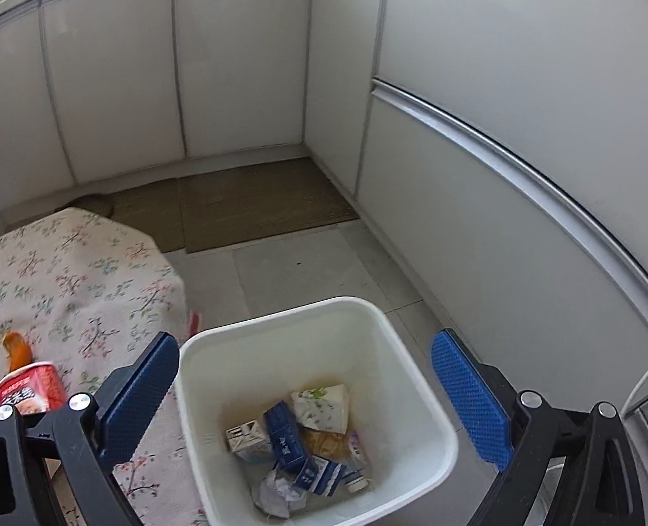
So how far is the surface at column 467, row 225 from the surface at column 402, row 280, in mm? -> 292 millimetres
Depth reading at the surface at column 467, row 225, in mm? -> 462 millimetres
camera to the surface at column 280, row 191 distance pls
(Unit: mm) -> 949 millimetres
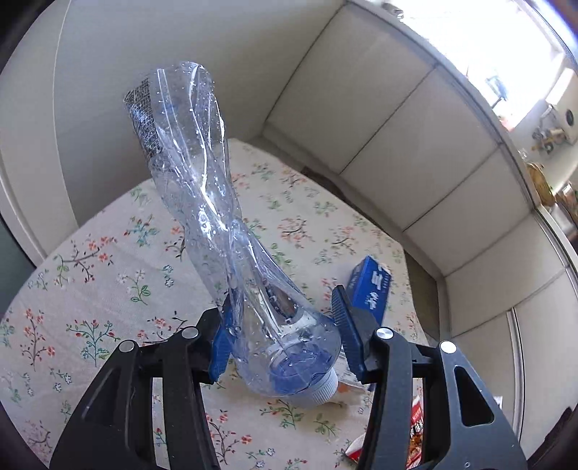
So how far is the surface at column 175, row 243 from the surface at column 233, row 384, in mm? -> 157 millimetres
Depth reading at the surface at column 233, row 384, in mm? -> 171 millimetres
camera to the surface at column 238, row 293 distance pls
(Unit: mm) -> 85 millimetres
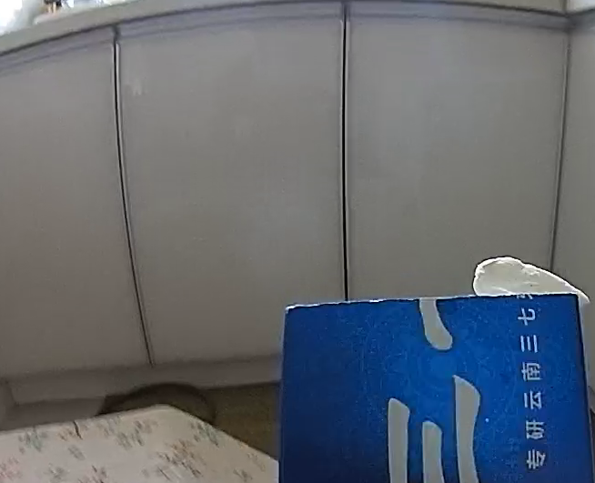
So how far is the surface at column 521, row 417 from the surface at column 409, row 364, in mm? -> 22 millimetres
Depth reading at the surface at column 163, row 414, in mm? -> 577 millimetres
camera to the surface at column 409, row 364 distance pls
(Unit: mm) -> 95 millimetres
